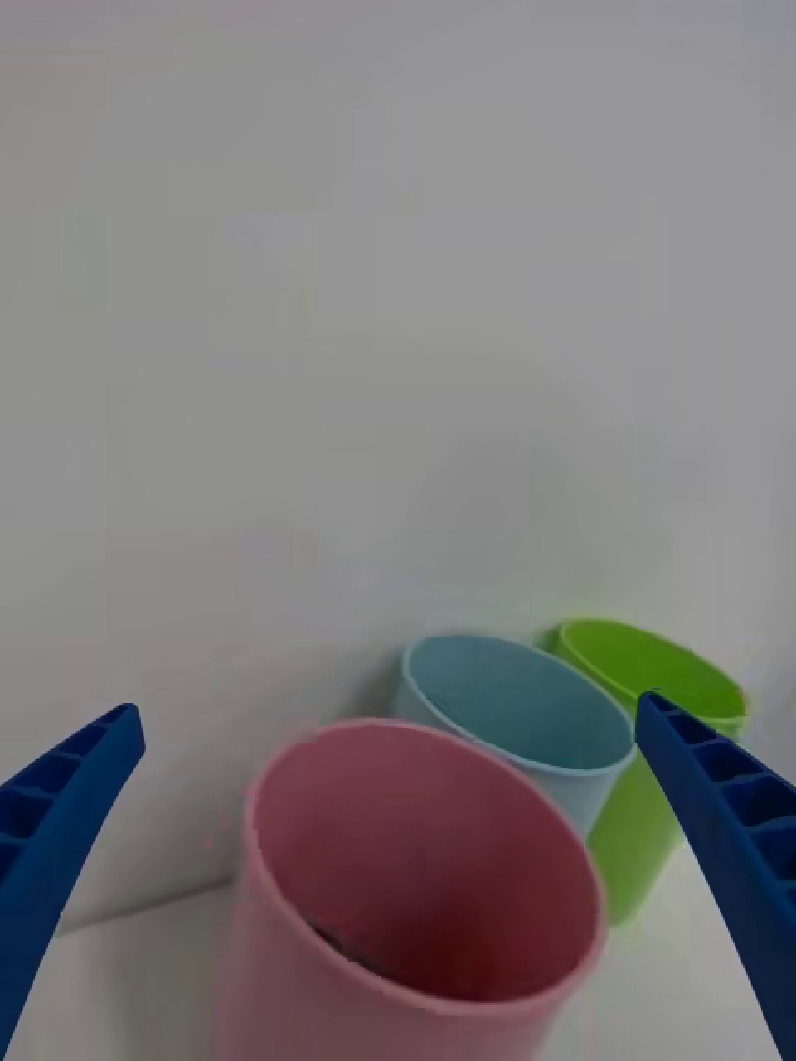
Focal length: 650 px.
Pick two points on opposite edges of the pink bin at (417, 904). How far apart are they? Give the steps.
Physical size ≈ 15.7 cm
Edge pixels: (241, 890), (599, 890)
Size in the image = 599 − 241 = 358 px
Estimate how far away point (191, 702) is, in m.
0.42
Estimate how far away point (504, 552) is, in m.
0.53
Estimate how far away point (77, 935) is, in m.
0.43
